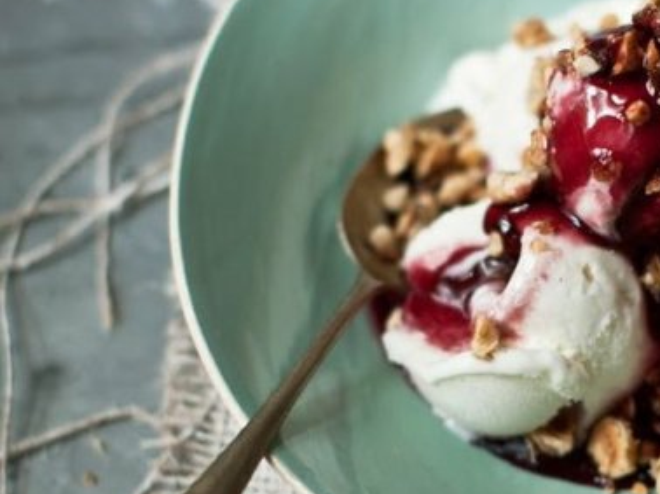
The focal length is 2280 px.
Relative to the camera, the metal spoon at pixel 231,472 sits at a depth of 51 cm.
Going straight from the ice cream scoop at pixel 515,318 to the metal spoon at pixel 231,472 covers 8 cm.
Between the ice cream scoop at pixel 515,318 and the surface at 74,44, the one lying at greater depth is the surface at 74,44.
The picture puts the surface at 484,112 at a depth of 60 cm.
